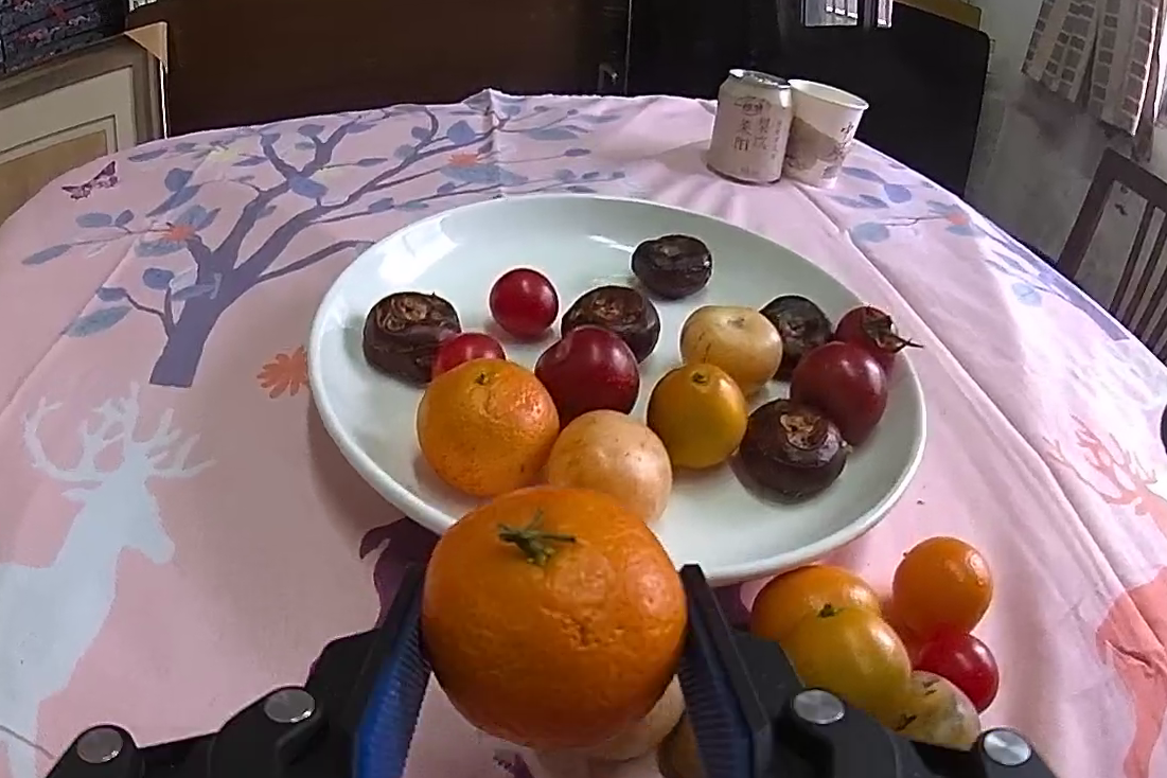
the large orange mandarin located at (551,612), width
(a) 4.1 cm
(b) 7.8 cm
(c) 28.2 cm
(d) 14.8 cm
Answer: a
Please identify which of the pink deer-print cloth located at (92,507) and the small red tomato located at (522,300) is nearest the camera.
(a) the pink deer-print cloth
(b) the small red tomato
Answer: a
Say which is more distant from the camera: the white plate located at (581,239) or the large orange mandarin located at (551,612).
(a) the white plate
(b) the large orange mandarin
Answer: a
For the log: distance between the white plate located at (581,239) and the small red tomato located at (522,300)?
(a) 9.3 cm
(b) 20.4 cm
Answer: a
